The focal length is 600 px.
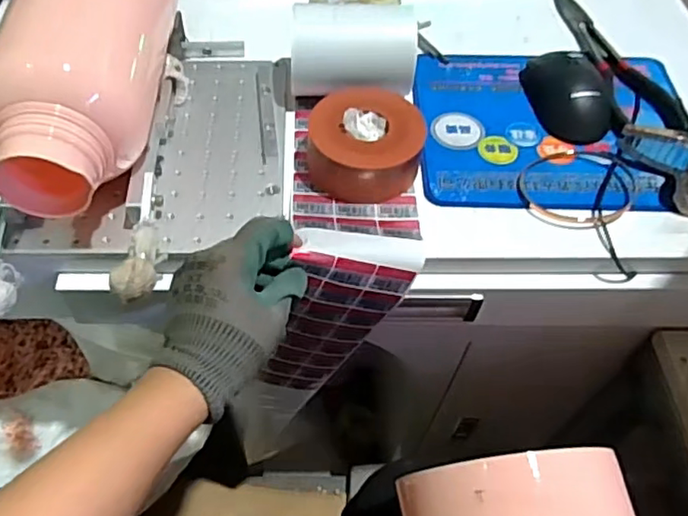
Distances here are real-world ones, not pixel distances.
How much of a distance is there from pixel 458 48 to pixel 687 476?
1.465ft

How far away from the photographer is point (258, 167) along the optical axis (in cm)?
51.6

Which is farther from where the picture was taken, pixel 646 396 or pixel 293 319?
pixel 646 396

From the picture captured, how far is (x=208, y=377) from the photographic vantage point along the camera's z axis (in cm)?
37.4

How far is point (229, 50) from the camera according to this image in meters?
0.601

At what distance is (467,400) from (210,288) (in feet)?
1.482

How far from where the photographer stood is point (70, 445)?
1.097 feet

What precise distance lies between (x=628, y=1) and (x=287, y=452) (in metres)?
0.755

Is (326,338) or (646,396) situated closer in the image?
(326,338)

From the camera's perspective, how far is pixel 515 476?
1.205ft

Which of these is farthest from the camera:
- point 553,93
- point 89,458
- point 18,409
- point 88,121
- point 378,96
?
point 18,409

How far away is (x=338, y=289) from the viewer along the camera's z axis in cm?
48.2

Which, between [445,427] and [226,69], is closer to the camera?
[226,69]

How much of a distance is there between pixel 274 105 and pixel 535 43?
28.4 cm

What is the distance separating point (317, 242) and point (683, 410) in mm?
355

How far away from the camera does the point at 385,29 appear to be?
1.751ft

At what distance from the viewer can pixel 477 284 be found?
0.503 metres

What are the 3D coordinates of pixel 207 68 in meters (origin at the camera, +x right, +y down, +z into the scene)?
(-0.139, -0.190, 0.586)

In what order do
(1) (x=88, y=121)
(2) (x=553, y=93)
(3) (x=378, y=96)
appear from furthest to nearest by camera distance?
(2) (x=553, y=93), (3) (x=378, y=96), (1) (x=88, y=121)

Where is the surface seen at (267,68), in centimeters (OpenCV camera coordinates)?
(-7.7, -18.6, 58.0)

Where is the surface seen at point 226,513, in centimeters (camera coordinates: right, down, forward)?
(-16.8, 35.8, 84.1)

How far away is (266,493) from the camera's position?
0.865 metres

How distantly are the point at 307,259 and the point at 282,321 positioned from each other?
60 millimetres
